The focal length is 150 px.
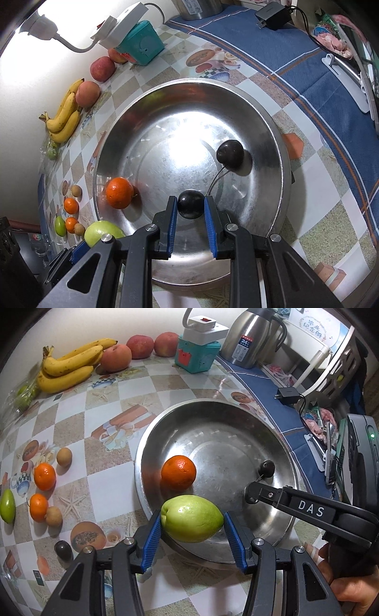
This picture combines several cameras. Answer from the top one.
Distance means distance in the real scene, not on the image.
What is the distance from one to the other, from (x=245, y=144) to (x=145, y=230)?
12.0cm

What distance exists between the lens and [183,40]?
22.5cm

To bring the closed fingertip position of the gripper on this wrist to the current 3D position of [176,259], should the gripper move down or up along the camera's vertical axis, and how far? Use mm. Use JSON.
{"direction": "down", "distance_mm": 73}

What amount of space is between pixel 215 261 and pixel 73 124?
444 millimetres

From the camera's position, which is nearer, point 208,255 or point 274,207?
point 274,207

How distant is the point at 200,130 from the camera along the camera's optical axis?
0.165m

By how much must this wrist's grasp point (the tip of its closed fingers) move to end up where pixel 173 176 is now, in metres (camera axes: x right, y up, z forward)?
(-0.019, 0.021, 0.038)

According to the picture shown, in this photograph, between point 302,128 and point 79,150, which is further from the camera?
point 79,150

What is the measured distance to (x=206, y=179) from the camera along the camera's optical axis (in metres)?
0.151

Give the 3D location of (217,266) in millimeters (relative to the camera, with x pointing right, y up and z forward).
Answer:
(26, -97, 109)

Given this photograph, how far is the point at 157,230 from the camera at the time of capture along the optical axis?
0.077 meters

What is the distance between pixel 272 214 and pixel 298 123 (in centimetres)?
10.3

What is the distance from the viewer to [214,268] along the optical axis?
10.9 centimetres

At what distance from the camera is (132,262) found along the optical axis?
50 millimetres

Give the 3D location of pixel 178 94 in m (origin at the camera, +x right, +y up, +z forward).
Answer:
(-0.012, 0.084, 0.163)

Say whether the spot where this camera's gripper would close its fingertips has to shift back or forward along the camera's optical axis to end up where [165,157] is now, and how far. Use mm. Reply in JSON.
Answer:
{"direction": "forward", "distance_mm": 48}

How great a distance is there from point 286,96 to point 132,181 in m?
0.229

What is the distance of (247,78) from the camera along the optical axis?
0.154 metres

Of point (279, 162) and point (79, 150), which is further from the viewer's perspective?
point (79, 150)

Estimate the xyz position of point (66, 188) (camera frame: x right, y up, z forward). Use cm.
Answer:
(-32.9, -6.7, 28.2)

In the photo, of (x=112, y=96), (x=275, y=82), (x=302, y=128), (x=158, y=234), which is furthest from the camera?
(x=112, y=96)

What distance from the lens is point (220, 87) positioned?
0.132m

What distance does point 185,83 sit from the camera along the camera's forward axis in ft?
0.490

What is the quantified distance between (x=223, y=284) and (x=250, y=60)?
290 mm

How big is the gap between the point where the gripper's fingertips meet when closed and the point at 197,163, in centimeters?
4.8

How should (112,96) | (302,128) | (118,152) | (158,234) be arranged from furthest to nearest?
(112,96), (118,152), (302,128), (158,234)

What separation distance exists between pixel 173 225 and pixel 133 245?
0.033 m
